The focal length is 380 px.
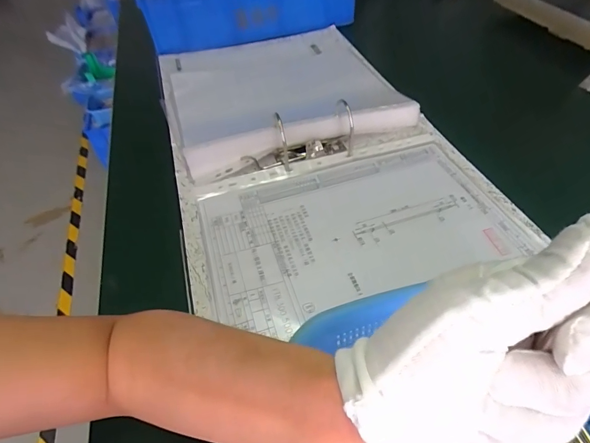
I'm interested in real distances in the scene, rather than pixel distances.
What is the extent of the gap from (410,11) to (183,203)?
0.75 m

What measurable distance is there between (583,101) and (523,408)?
550mm

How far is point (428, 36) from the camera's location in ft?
3.00

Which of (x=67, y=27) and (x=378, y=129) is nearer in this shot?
(x=378, y=129)

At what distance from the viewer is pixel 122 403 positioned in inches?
9.35

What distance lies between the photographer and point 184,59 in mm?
646

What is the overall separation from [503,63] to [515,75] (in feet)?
0.16

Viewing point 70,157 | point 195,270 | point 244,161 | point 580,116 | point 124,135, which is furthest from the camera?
point 70,157

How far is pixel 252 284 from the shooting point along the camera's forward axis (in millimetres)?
345

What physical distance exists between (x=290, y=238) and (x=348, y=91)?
30.4 cm

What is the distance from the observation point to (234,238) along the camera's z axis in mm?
389

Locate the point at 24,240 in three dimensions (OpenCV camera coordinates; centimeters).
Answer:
(-95.5, 6.7, 136.0)

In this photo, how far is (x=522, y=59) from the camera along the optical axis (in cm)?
93.9

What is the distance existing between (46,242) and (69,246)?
130 mm

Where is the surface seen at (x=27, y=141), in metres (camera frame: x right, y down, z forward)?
(-1.140, -0.338, 1.651)

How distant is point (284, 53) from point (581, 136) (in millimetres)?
482

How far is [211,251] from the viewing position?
379mm

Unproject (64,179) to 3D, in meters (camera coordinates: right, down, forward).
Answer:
(-0.923, -0.168, 1.541)

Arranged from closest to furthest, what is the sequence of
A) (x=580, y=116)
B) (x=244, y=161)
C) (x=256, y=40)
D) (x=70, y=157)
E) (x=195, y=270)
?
(x=195, y=270)
(x=244, y=161)
(x=580, y=116)
(x=256, y=40)
(x=70, y=157)

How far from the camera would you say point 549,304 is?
0.382 ft

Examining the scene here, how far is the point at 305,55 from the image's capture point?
65.4 cm

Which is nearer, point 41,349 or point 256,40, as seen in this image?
point 41,349

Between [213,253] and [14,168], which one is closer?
[213,253]
